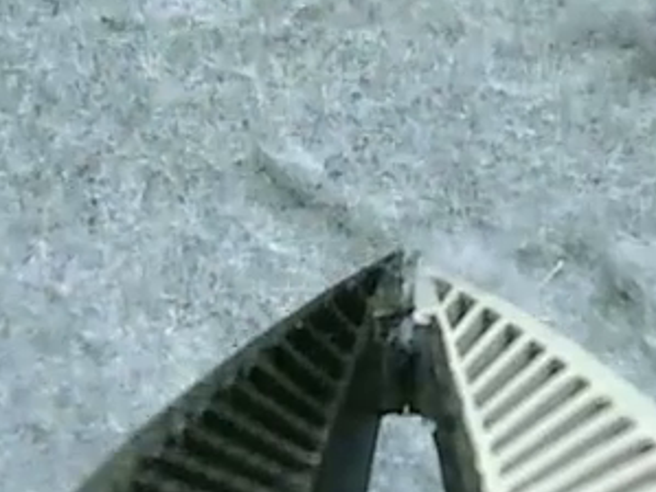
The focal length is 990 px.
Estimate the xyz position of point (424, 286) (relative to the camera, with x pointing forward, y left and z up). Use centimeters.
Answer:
(12.7, -1.2, -0.5)

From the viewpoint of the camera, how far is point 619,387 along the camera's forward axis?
0.102 meters

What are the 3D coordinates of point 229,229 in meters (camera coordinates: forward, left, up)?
(0.168, 0.016, 0.003)

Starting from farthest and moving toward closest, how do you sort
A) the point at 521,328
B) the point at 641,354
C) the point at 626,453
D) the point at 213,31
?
the point at 213,31, the point at 641,354, the point at 521,328, the point at 626,453

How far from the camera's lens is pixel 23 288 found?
0.583 ft

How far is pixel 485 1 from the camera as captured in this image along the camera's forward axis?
0.159 meters

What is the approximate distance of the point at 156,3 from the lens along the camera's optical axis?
0.175 meters

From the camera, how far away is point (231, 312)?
167 mm

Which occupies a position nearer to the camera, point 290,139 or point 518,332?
point 518,332

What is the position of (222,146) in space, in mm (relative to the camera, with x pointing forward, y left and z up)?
(170, 18, 17)

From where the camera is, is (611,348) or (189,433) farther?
(611,348)

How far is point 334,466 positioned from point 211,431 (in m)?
0.013

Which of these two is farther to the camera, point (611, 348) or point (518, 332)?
point (611, 348)

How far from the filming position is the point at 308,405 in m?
0.106

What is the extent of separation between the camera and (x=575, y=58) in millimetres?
154

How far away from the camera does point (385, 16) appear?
0.536 ft

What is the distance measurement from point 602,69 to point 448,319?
0.058 meters

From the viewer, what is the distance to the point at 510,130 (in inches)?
6.14

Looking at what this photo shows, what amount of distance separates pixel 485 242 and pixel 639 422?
6.2 cm

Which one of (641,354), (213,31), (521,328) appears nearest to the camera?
(521,328)

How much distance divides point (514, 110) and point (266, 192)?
0.043 meters
